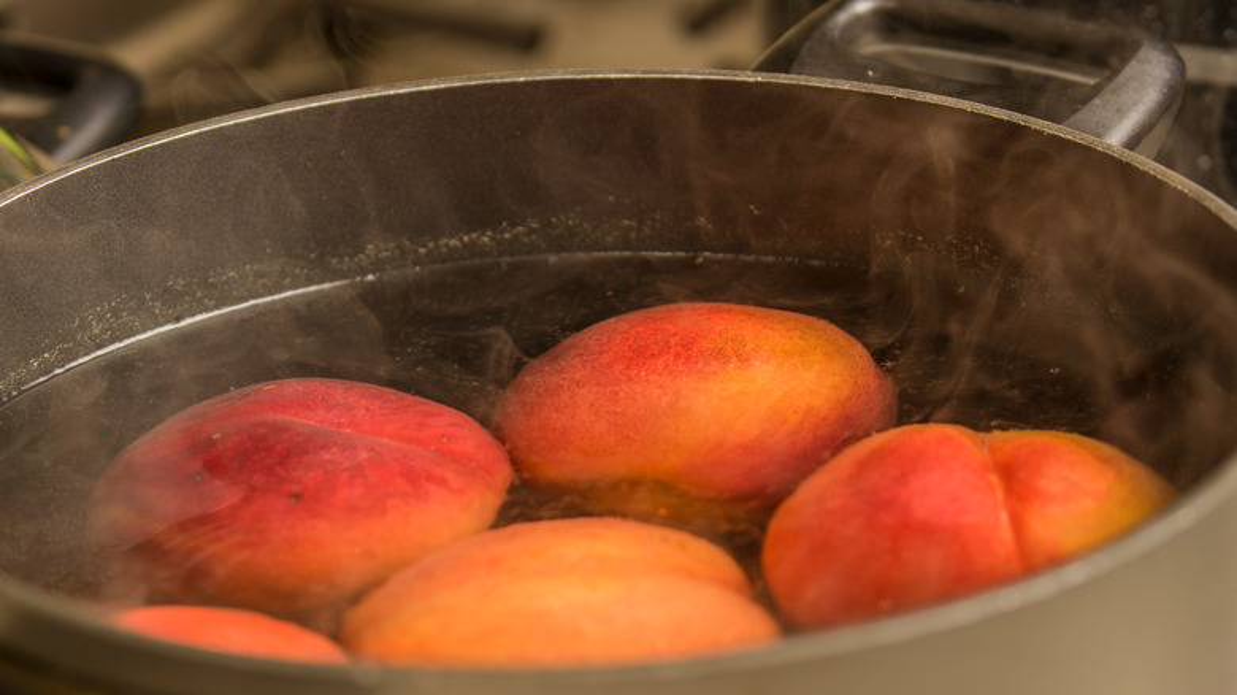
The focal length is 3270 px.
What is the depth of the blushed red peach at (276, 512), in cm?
51.3
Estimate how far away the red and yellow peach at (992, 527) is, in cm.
48.9
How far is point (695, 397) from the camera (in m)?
0.530
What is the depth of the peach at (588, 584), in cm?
48.0
